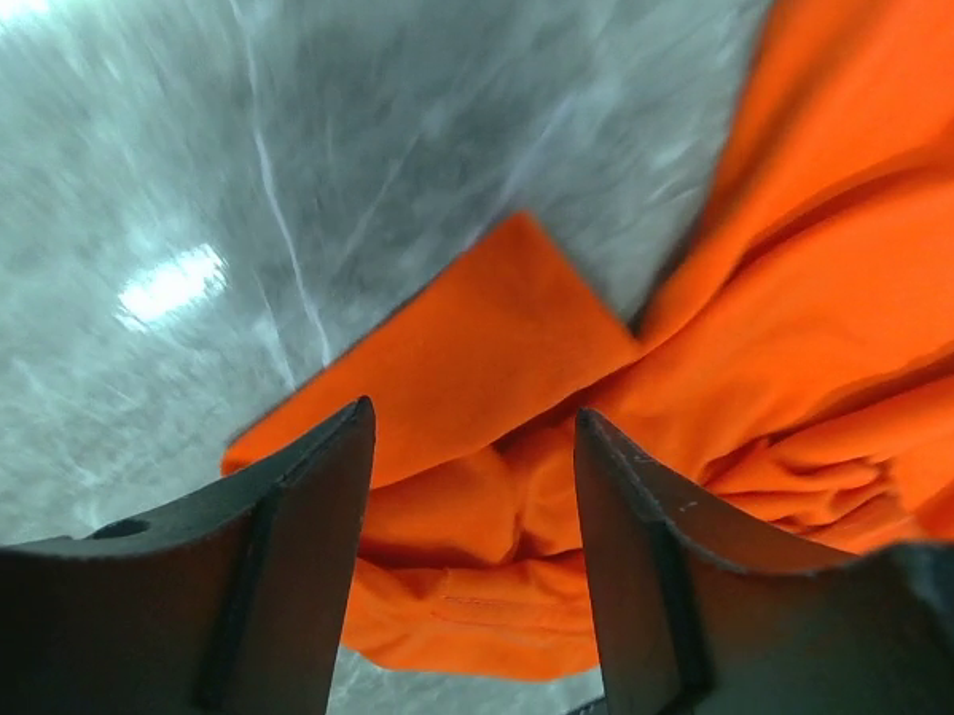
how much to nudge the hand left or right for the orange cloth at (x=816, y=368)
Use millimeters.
Right by 130 millimeters.
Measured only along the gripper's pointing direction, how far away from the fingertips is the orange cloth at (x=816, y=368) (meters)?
0.068 meters.
